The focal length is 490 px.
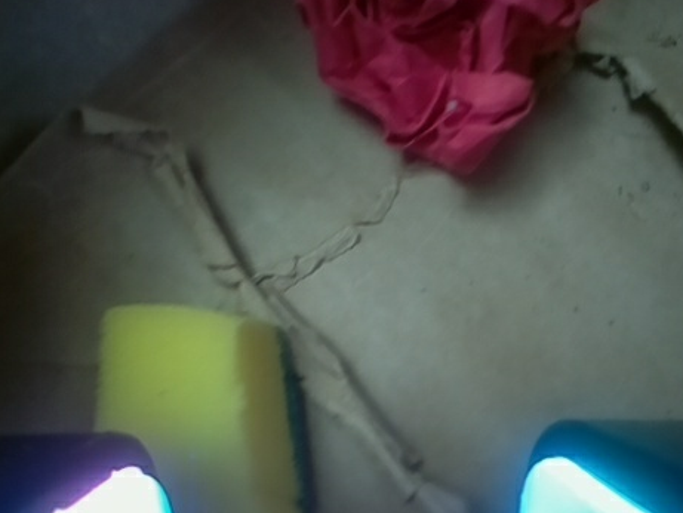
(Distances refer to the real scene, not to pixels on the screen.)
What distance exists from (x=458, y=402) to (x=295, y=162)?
76 millimetres

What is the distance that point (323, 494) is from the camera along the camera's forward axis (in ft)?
0.359

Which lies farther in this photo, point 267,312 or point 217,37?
point 217,37

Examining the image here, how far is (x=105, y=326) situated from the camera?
0.093 meters

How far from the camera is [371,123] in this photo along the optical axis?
0.139 metres

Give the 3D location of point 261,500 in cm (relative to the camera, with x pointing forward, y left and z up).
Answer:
(8.4, 1.4, -4.4)

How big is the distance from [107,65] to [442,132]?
0.097 m

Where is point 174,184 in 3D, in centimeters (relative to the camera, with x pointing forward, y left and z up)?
(12.5, 4.3, 1.9)

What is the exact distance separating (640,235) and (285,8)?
11.8cm

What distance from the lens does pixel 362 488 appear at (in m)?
0.108

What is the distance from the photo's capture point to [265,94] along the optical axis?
141 mm

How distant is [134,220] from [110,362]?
0.153ft

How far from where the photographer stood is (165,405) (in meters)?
0.086

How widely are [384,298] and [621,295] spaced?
0.201ft

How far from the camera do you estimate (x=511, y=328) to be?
124 millimetres

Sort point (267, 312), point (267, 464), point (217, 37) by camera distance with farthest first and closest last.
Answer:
point (217, 37), point (267, 312), point (267, 464)

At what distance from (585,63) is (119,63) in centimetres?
13.2

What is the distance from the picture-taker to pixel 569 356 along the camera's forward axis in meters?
0.122

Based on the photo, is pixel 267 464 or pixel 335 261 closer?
pixel 267 464

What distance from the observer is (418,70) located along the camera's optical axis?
0.373ft

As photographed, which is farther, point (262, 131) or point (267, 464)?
point (262, 131)

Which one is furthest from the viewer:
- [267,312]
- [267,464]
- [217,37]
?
[217,37]

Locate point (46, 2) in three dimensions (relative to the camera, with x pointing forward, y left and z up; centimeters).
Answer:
(11.8, 7.4, 6.4)
